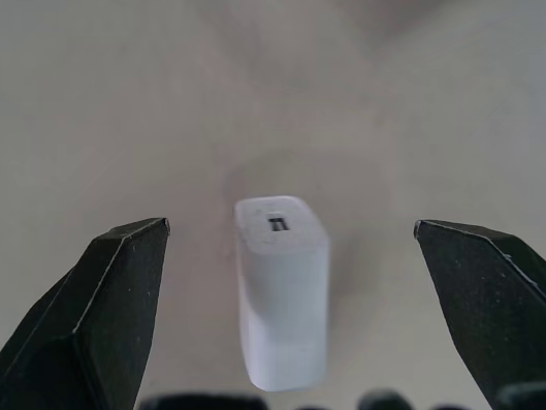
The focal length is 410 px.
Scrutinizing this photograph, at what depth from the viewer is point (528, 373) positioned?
0.068 meters

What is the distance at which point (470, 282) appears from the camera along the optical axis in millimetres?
83

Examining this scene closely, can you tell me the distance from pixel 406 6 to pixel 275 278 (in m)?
0.087

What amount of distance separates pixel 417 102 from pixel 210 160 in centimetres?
7.0

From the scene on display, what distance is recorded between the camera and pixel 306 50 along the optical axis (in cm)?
11.9

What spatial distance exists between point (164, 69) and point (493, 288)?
0.318 feet

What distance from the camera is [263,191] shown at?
133 mm

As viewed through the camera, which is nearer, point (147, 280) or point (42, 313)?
point (42, 313)

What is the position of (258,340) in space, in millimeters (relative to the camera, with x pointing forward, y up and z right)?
(116, -38, -4)

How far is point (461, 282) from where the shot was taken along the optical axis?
87mm

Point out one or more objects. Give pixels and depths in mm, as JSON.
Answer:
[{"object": "white charger", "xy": [284, 303], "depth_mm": 107}]

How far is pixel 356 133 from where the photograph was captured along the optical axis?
0.436 feet

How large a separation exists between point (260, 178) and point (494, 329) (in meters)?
0.078

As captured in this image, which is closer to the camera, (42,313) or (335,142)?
(42,313)

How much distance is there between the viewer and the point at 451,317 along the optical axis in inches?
3.61

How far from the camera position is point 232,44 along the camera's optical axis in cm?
11.4

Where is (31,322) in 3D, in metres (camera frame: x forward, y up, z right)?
(0.061, -0.018, -0.037)
